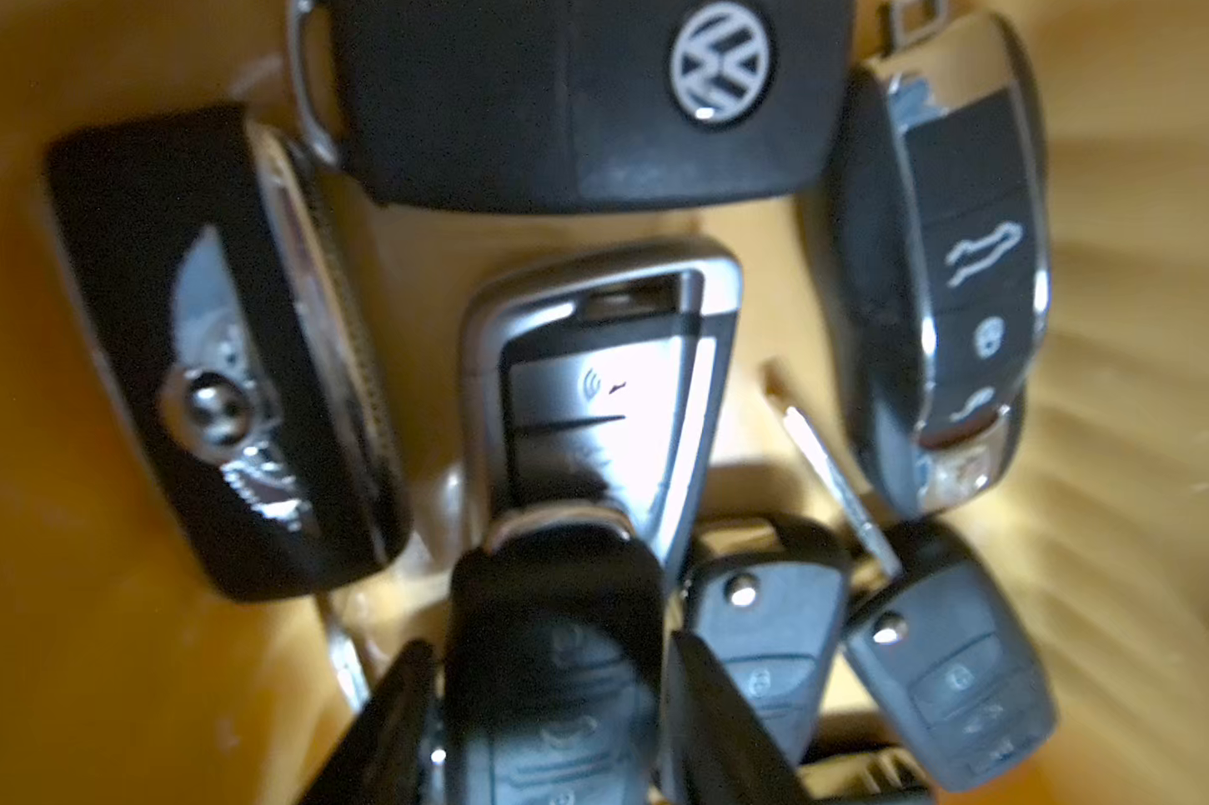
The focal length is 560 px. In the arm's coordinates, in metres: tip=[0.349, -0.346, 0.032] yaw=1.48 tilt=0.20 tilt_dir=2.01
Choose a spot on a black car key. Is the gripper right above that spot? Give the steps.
Black car key: at (769, 567)
Where the gripper would land: (542, 662)
Gap right in the image ≈ 0.043 m
Gap up in the image ≈ 0.008 m
Image right, in the arm's axes = (cos(yaw), sin(yaw)) = (cos(1.48), sin(1.48)) = (0.091, 0.996)
Image up, in the arm's axes = (-sin(yaw), cos(yaw)) = (-0.996, 0.091)
Move = gap right × image right + gap up × image up = 0.043 × (0.091, 0.996) + 0.008 × (-0.996, 0.091) = (-0.004, 0.044) m
New position = tip + move = (0.349, -0.346) + (-0.004, 0.044) = (0.345, -0.302) m
Length of the move = √((-0.004)² + 0.044²) = 0.044 m
Lined up (within 0.02 m)? 0.044 ≥ 0.02, so no
